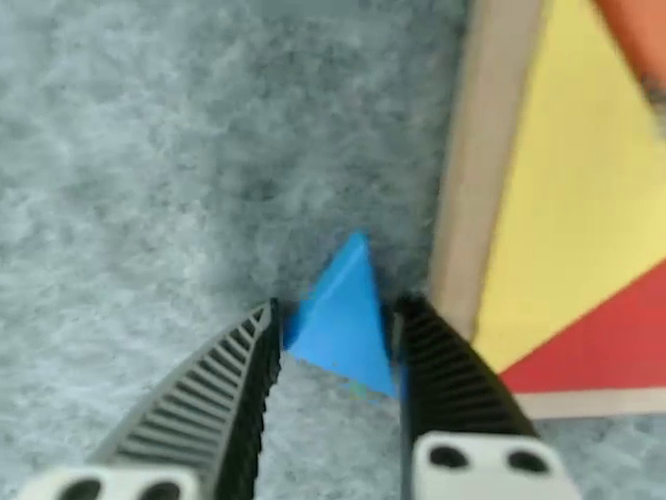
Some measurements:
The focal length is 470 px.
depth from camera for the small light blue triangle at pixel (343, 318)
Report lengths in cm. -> 11.0 cm
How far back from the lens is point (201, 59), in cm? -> 8.8 cm
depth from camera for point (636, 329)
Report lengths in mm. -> 121 mm
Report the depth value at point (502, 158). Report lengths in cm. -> 9.9 cm
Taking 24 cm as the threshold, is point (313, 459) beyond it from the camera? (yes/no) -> No
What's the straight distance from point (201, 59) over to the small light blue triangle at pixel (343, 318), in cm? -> 6.2 cm
